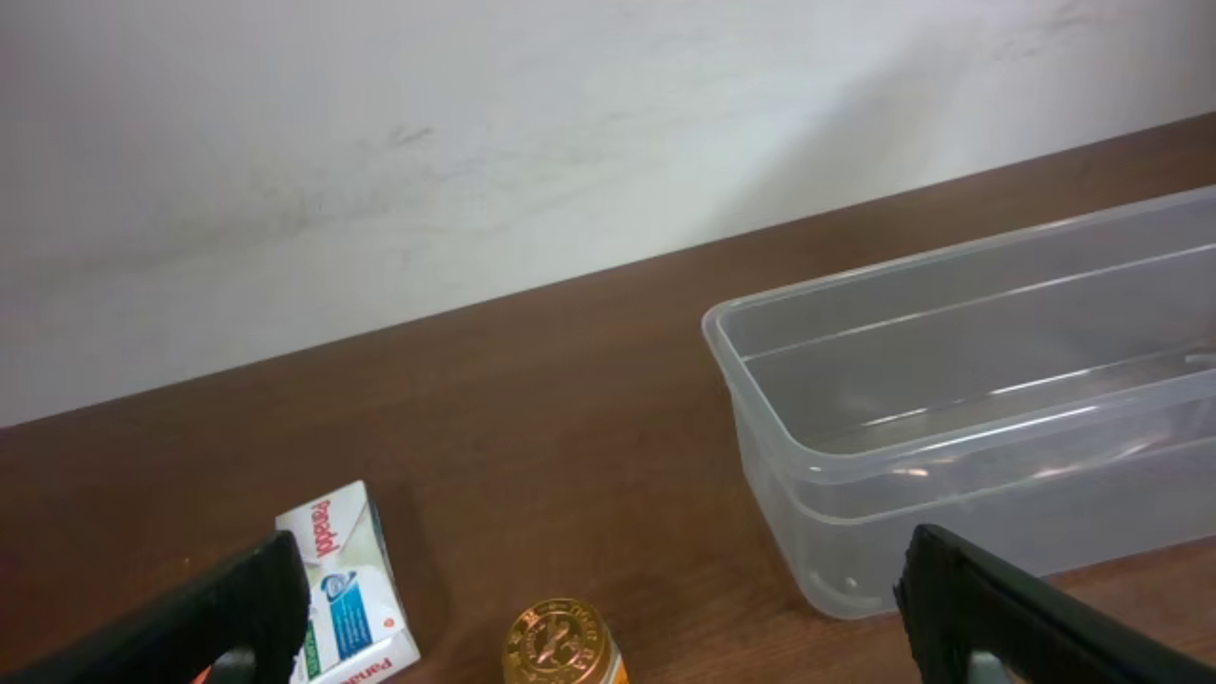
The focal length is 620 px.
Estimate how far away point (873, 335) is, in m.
0.325
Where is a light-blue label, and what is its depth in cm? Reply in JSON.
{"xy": [339, 586], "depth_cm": 29.3}
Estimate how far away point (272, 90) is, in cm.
51.3
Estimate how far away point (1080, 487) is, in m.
0.226
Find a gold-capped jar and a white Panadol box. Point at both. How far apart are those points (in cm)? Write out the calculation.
Gold-capped jar: at (559, 648), depth ≈ 21.8 cm
White Panadol box: at (361, 648), depth ≈ 26.5 cm
Gap across the image ≈ 9.3 cm
Depth gap = 26.5 − 21.8 = 4.7 cm
Distance = √(gap across the image² + depth gap²) = √(9.3² + 4.7²) = 10.4 cm
